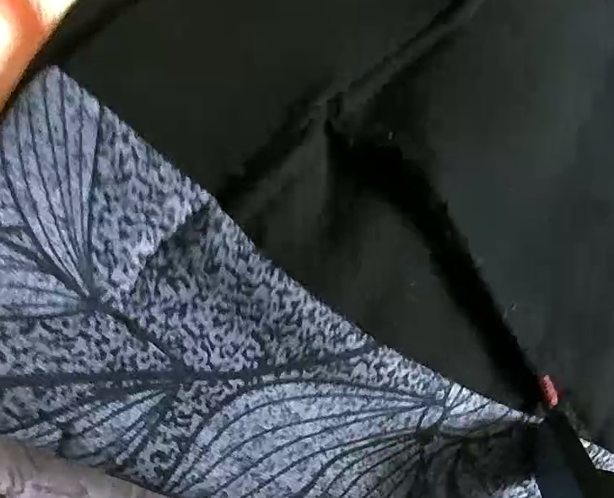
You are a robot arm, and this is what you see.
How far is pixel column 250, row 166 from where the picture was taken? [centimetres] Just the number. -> 8.7
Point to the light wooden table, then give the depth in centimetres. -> not in the image
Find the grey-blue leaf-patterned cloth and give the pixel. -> column 167, row 339
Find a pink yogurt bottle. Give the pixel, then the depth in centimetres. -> pink yogurt bottle not found
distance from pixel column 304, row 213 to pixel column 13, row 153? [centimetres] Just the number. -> 5.1
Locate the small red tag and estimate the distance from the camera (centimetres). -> column 546, row 385, 10.1cm
